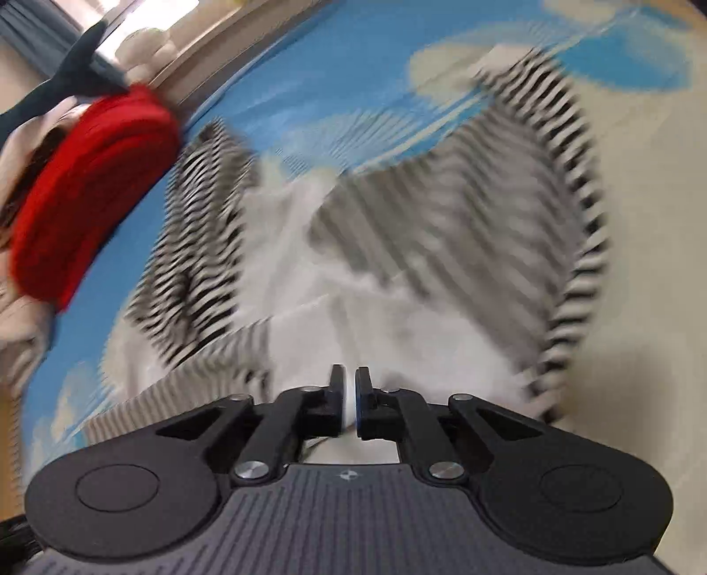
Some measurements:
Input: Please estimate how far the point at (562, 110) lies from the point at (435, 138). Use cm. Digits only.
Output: 13.9
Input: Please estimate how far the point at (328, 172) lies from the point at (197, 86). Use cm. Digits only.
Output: 92.7
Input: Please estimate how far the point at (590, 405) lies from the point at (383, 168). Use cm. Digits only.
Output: 23.5
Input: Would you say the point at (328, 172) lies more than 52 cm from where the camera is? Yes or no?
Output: no
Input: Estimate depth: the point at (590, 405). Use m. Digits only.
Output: 0.154
